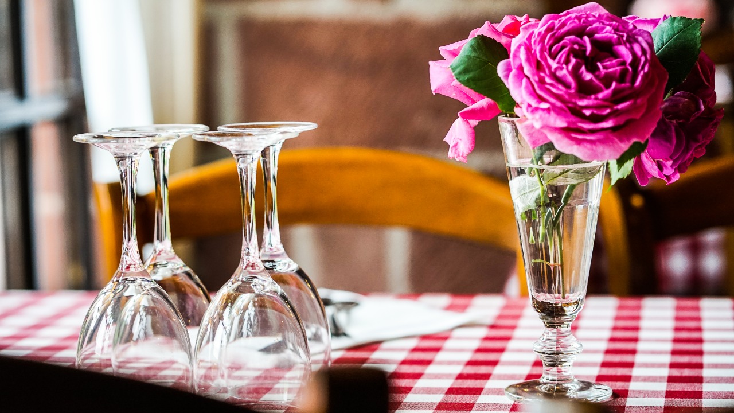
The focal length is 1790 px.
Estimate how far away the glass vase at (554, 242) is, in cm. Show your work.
Edges: (511, 116), (520, 402)
Physical size ≈ 18.8 cm
Apparent size = √((520 - 511)² + (402 - 116)²) = 286 px
Depth = focal length · physical size / apparent size = 1790 · 18.8 / 286 = 117.7 cm
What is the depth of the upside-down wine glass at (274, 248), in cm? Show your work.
Edges: (296, 121), (313, 370)
Physical size ≈ 17.2 cm
Apparent size = √((313 - 296)² + (370 - 121)²) = 250 px
Depth = focal length · physical size / apparent size = 1790 · 17.2 / 250 = 123.2 cm
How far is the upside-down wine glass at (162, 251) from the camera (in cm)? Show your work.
Edges: (188, 124), (192, 344)
Physical size ≈ 15.2 cm
Apparent size = √((192 - 188)² + (344 - 124)²) = 220 px
Depth = focal length · physical size / apparent size = 1790 · 15.2 / 220 = 123.7 cm
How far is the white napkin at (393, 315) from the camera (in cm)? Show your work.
Edges: (331, 347), (489, 319)
Physical size ≈ 13.0 cm
Apparent size = √((489 - 331)² + (347 - 319)²) = 160 px
Depth = focal length · physical size / apparent size = 1790 · 13.0 / 160 = 145.4 cm
